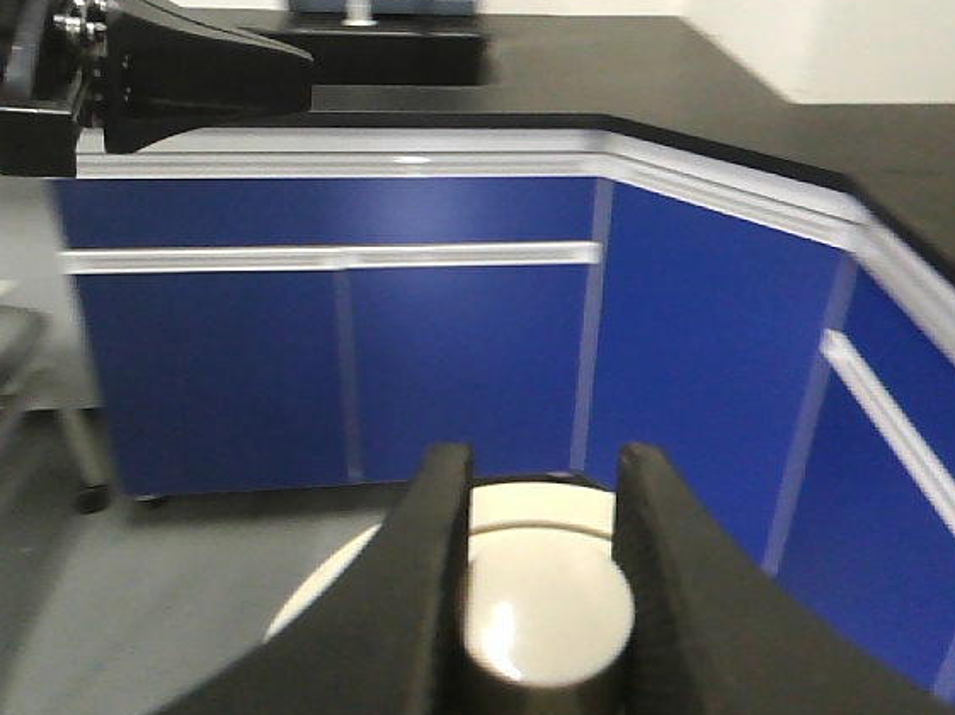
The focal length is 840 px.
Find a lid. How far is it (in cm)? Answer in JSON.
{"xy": [540, 610], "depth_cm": 9.1}
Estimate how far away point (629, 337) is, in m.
1.337
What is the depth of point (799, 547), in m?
1.279
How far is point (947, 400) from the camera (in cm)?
86.8
